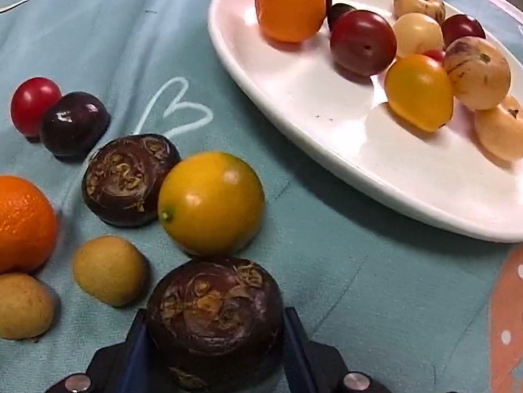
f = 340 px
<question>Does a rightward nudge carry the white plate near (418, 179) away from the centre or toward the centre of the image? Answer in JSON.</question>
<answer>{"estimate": "away from the centre"}</answer>
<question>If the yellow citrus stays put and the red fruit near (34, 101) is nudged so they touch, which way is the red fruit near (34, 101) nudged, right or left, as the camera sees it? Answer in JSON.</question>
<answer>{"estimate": "right"}</answer>
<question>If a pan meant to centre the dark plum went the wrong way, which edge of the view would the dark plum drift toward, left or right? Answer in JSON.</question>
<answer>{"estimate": "left"}</answer>
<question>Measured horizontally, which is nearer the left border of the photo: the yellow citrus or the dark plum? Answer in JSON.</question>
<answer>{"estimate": "the dark plum"}</answer>
